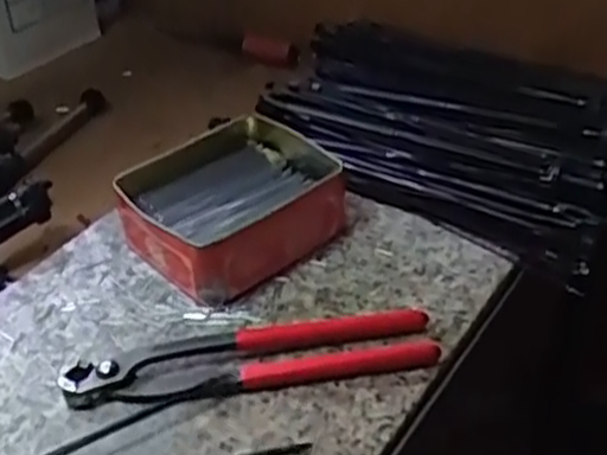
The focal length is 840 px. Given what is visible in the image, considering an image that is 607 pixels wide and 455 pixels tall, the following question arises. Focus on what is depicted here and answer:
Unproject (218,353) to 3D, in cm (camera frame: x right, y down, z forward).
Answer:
(-4.7, 7.0, 46.4)

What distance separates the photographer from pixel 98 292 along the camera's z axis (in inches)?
20.52

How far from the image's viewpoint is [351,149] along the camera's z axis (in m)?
0.613

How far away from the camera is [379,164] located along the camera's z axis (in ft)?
1.946

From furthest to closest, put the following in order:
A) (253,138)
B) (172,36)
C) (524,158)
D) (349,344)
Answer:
(172,36) > (253,138) > (524,158) > (349,344)

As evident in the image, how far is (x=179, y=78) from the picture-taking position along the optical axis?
777mm

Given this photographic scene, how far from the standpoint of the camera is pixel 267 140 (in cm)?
57.7

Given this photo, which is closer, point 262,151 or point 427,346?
point 427,346

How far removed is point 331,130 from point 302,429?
268 millimetres

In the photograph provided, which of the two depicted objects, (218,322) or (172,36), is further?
(172,36)

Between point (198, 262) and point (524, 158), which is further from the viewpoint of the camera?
point (524, 158)

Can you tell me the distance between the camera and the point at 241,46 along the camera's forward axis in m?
0.781

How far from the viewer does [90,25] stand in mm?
844

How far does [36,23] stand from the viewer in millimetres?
790

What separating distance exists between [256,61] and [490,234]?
13.65 inches

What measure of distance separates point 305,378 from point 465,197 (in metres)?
0.173

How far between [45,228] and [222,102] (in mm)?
216

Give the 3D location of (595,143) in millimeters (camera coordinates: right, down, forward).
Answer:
(190, -54, 544)

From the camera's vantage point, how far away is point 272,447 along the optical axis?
419 millimetres

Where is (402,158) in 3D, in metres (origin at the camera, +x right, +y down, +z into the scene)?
(0.069, -0.048, 0.586)

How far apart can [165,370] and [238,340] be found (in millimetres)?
44

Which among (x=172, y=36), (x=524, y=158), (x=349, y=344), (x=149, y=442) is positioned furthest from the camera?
(x=172, y=36)

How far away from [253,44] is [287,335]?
39.4cm
